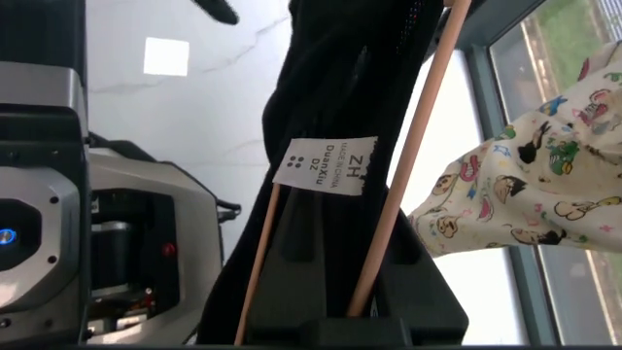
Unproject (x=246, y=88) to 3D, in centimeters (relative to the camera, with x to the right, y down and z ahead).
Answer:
(-23.6, -31.5, 115.7)

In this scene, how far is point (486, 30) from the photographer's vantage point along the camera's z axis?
1402 millimetres

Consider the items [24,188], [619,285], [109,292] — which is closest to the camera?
[24,188]

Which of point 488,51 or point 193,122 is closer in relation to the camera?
point 193,122

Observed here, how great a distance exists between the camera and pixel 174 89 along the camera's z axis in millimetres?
1081

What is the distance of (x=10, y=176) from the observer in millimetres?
321

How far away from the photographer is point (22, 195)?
32.0cm

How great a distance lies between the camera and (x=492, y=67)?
150.1 cm

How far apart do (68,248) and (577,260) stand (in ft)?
5.135

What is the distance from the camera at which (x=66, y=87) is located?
1.212 ft

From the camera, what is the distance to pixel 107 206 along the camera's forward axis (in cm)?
79.9

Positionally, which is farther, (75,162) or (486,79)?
(486,79)

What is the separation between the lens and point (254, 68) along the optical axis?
118.2 cm

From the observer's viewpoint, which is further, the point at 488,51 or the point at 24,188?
the point at 488,51

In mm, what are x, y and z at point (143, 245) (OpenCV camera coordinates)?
(-427, 183, 795)

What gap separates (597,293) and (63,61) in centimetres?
164.0

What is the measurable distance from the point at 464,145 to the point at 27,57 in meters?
1.446

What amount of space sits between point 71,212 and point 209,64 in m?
0.916

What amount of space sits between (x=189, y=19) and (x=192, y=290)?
950 millimetres

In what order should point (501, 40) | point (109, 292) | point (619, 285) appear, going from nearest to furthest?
point (109, 292) → point (619, 285) → point (501, 40)

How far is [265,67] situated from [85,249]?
97.9cm

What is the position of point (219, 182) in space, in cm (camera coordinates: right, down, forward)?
(-30.8, 2.7, 106.0)

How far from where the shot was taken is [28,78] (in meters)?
0.356
